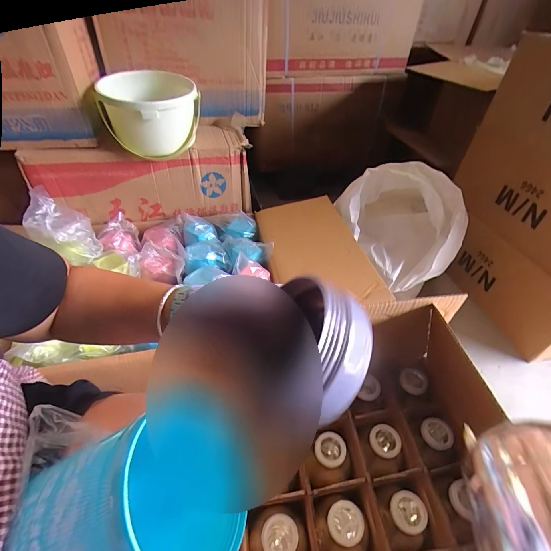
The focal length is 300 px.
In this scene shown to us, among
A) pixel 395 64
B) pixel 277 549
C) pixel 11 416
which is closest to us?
pixel 11 416

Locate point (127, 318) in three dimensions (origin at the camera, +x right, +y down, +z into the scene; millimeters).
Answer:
(-157, 46, 324)

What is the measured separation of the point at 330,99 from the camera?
122.4 cm

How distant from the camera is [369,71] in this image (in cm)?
118.5

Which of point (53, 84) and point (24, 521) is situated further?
point (53, 84)

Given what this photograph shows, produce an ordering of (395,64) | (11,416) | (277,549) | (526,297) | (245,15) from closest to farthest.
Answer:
1. (11,416)
2. (277,549)
3. (245,15)
4. (526,297)
5. (395,64)

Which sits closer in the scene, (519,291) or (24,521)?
(24,521)

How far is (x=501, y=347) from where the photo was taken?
1.010 m

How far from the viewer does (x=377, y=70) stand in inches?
47.13

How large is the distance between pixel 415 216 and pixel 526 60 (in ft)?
1.615

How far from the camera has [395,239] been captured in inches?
40.70

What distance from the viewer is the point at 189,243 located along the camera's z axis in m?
0.840

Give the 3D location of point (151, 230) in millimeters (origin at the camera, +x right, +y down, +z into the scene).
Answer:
(-345, -125, 852)

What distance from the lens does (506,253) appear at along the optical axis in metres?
0.973

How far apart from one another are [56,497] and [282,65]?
1442 millimetres

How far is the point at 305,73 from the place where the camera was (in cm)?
120.5

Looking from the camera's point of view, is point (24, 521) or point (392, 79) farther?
point (392, 79)

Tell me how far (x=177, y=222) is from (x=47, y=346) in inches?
17.30

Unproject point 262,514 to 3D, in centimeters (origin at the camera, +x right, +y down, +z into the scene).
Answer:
(-2.2, 40.0, 51.0)

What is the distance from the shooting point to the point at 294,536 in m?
0.460

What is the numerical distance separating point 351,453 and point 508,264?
2.717 ft

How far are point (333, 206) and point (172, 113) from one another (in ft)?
1.584

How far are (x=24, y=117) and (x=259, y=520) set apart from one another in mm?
944
